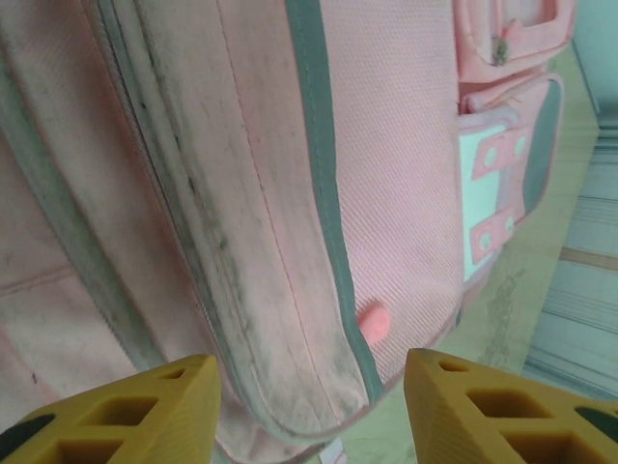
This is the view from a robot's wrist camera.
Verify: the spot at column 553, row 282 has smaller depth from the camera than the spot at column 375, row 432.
nope
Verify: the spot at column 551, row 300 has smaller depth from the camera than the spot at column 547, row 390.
nope
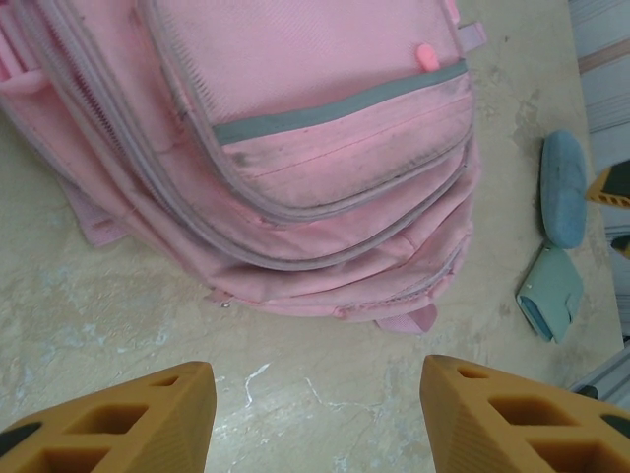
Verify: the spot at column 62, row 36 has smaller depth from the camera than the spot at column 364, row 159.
yep
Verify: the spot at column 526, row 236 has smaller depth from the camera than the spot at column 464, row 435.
nope
